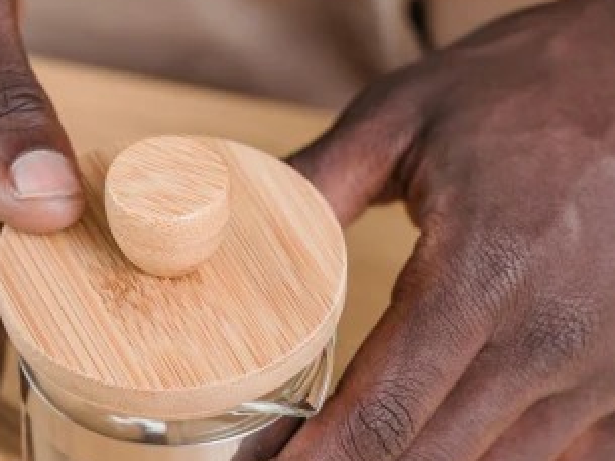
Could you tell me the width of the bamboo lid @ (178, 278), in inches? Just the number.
3.2

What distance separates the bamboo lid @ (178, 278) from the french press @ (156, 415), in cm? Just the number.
3.6

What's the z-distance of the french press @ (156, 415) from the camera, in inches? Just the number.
20.1

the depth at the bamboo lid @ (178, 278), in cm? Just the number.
52.8

